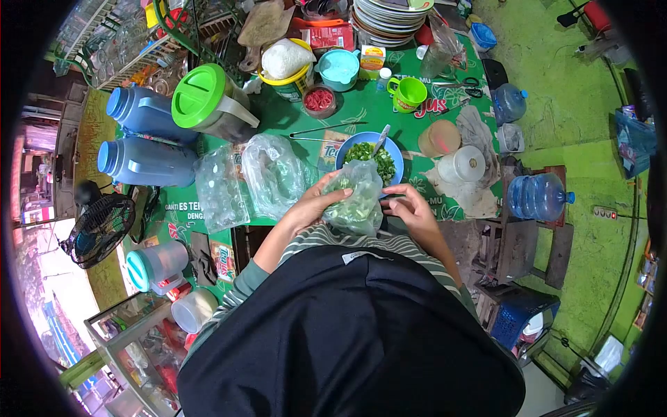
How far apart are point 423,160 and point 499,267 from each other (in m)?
1.061

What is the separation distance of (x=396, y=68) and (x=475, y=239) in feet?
4.470

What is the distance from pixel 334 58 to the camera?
1.583 feet

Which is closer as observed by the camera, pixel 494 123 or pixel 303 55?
pixel 303 55

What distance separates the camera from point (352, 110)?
576 millimetres

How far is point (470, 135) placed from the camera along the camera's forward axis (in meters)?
0.530

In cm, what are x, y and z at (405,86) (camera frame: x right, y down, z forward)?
(19.2, -33.5, 52.8)

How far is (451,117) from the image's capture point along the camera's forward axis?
55.2 centimetres

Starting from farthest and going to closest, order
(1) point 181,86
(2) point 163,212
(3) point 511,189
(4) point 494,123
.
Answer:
(3) point 511,189, (2) point 163,212, (4) point 494,123, (1) point 181,86

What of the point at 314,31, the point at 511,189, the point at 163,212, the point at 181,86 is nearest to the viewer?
the point at 181,86

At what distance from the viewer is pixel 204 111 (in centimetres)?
34.2

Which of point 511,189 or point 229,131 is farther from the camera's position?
point 511,189

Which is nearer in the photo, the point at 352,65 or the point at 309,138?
the point at 352,65

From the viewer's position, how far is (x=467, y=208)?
0.569 meters

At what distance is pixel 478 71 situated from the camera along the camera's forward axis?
21.05 inches

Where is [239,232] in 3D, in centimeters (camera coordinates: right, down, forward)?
(-32.0, 9.3, 63.7)

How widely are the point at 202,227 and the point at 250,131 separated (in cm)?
34.8

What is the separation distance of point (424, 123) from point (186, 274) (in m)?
0.958

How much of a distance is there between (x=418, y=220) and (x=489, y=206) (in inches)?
16.21

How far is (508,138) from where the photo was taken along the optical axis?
1.112 meters

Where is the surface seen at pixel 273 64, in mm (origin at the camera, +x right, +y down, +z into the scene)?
(-147, -317, 395)

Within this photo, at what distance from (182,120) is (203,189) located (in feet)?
0.836

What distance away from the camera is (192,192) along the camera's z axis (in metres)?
0.594
